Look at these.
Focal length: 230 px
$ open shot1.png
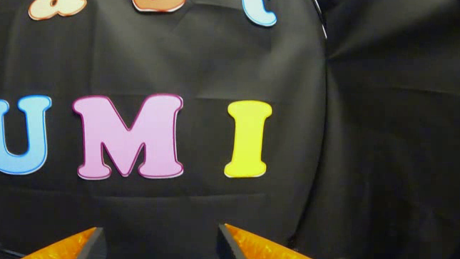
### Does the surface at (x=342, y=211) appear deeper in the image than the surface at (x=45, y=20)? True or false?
True

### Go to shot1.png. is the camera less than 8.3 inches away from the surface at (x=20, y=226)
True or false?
False

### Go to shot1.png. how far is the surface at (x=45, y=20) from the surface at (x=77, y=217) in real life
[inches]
32.4 inches

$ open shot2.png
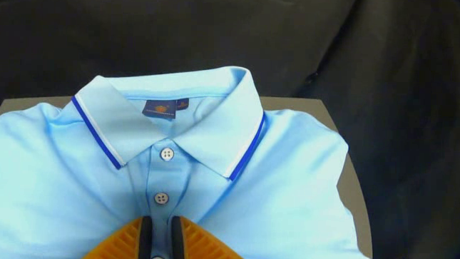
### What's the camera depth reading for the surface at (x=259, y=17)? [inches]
22.1 inches

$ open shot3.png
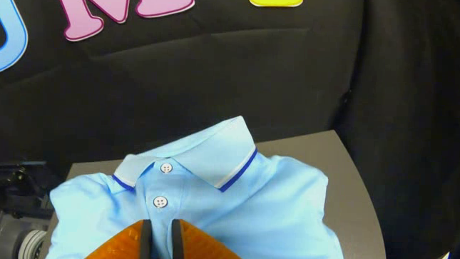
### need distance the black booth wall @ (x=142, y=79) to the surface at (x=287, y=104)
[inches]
18.1 inches

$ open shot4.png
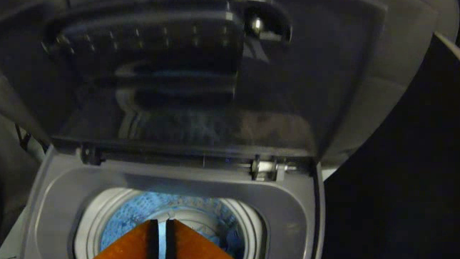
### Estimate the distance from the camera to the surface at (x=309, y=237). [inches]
9.0 inches

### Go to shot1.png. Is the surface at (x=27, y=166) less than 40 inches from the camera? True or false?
True

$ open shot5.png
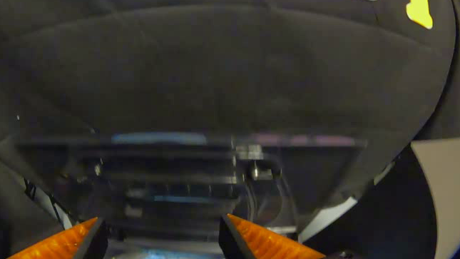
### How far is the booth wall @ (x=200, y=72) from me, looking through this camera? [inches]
19.8 inches

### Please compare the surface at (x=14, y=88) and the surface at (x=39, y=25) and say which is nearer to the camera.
The surface at (x=39, y=25)

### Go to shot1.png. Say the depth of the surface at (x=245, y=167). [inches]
32.1 inches

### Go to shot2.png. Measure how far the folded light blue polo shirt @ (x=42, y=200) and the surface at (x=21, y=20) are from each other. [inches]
22.3 inches

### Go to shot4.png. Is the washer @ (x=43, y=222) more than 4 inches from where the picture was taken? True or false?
True

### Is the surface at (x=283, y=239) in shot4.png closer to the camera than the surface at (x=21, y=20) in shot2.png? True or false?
True

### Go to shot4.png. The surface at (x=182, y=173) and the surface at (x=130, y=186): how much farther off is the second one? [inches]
1.6 inches

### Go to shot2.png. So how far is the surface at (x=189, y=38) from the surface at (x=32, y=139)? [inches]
20.3 inches

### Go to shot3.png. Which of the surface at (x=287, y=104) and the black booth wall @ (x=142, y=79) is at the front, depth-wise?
The black booth wall @ (x=142, y=79)

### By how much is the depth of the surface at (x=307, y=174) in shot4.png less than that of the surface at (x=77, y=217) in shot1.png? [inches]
13.6 inches

